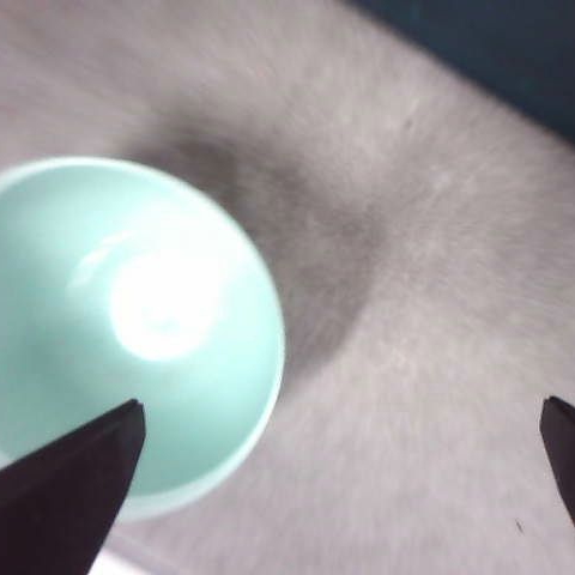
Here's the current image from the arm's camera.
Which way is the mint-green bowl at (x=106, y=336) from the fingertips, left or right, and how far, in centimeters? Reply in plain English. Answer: Centering the tool tip on the mint-green bowl at (x=106, y=336) calls for a sideways translation of 9.9 centimetres left.
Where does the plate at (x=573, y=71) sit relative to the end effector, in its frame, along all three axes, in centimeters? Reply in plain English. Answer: Using the gripper's own axes, the move from the fingertips to the plate at (x=573, y=71) is 8.5 centimetres right, 7.4 centimetres up and 11.4 centimetres forward.
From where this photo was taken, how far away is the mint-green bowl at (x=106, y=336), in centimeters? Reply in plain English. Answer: From the viewpoint of this photo, the mint-green bowl at (x=106, y=336) is 22.4 centimetres away.
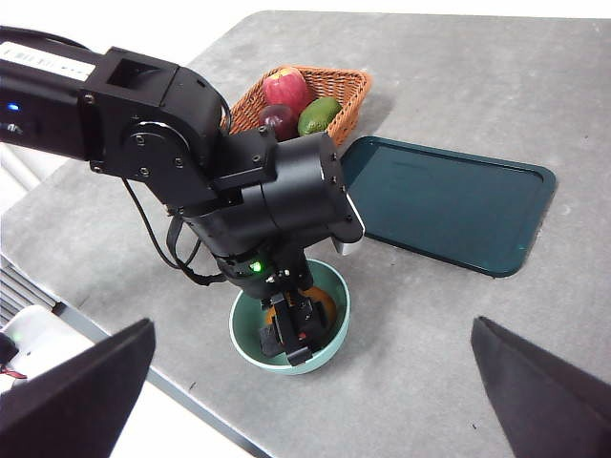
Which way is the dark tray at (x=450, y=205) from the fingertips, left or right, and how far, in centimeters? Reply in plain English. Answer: Centering the tool tip on the dark tray calls for a sideways translation of 16.2 centimetres right.
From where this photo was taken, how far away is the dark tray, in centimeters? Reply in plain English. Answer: From the viewpoint of this photo, the dark tray is 51.1 centimetres away.
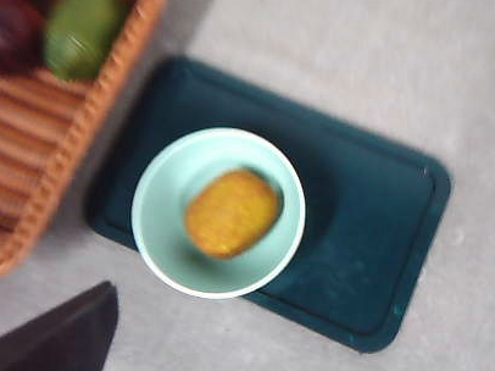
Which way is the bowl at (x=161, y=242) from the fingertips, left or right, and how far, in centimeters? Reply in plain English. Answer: Centering the tool tip on the bowl calls for a sideways translation of 11.5 centimetres left.
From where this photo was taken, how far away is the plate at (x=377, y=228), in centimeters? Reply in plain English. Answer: From the viewpoint of this photo, the plate is 43.9 centimetres away.
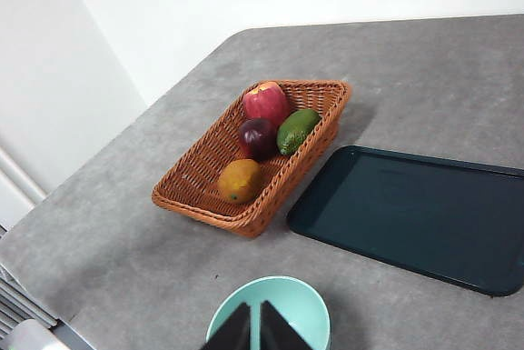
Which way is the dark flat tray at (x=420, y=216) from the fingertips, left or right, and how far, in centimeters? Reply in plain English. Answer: Centering the tool tip on the dark flat tray calls for a sideways translation of 18.8 centimetres right.
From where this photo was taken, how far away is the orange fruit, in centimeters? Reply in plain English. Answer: From the viewpoint of this photo, the orange fruit is 54.5 centimetres away.
